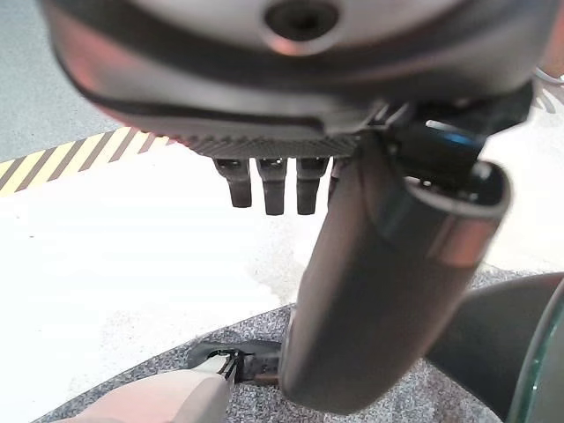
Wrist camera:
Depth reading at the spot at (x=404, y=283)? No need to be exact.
71 millimeters.
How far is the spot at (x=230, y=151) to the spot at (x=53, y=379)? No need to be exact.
630 millimeters.
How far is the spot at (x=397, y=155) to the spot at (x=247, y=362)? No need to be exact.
511 millimeters.
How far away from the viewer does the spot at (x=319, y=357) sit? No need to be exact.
98 millimeters.
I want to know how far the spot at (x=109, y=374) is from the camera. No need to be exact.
477 millimeters.
